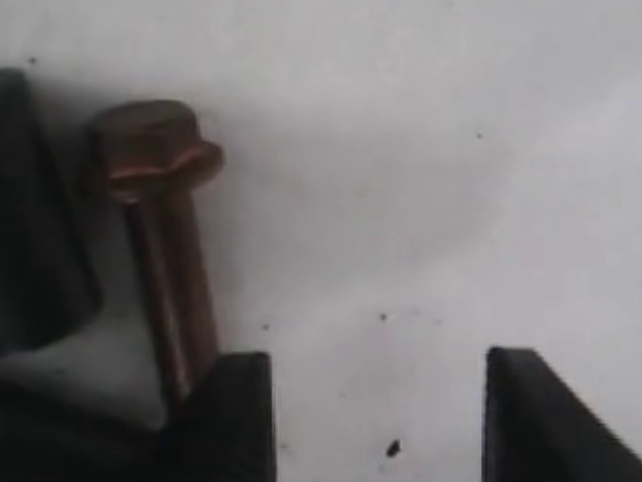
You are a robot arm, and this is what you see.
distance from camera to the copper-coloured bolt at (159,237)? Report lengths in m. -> From where the picture was taken, the copper-coloured bolt at (159,237) is about 0.135 m away.
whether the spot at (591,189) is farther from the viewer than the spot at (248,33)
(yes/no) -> Yes.
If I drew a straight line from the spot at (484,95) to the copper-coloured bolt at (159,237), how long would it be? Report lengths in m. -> The estimated distance from the copper-coloured bolt at (159,237) to the spot at (484,95) is 0.066 m.
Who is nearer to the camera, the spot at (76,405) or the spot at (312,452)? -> Between the spot at (76,405) and the spot at (312,452), the one closer to the camera is the spot at (76,405).
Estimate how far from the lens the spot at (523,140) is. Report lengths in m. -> From the viewpoint of this photo, the spot at (523,140) is 0.172 m away.
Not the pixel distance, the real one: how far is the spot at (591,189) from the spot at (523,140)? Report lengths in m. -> The spot at (591,189) and the spot at (523,140) are 0.021 m apart.
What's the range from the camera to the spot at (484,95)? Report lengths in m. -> The camera is separated from the spot at (484,95) by 0.165 m.
